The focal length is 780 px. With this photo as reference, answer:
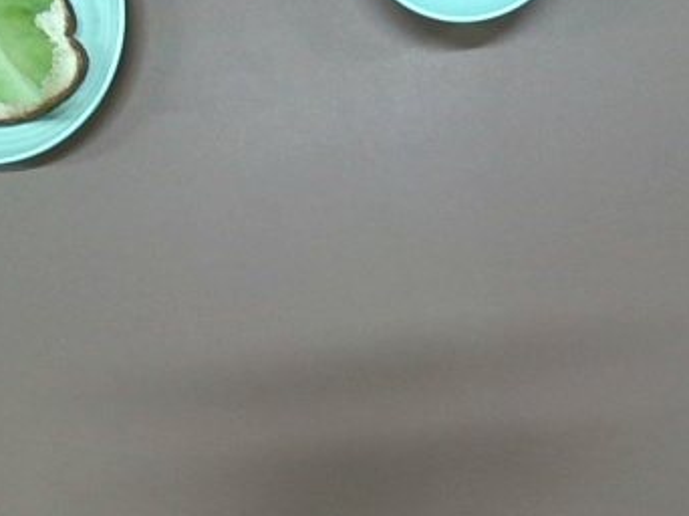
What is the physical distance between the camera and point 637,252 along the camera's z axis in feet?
1.737

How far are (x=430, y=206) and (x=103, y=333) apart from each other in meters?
0.246

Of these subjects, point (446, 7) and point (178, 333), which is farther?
point (178, 333)

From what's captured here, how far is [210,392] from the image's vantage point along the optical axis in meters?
0.556

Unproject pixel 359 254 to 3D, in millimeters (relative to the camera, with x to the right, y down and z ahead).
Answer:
(11, -2, 541)

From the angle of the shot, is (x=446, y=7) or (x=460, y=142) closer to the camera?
(x=446, y=7)

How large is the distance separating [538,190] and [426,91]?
10.1cm

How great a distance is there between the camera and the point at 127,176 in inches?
21.43

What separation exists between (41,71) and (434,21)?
256mm

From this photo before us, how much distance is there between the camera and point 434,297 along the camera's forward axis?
541mm

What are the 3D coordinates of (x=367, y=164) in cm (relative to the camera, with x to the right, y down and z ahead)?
(1.6, -6.3, 53.4)

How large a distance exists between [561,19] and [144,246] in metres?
0.321

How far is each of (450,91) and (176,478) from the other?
0.335 metres

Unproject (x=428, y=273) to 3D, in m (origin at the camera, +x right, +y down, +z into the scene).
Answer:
(0.058, 0.011, 0.539)

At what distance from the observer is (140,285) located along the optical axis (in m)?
0.552

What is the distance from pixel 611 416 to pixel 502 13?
28.4 centimetres

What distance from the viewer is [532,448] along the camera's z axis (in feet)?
1.795

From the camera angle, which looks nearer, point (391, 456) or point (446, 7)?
point (446, 7)

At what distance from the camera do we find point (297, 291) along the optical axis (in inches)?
21.48

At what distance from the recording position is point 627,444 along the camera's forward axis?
543 mm

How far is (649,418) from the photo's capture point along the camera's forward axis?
540 mm
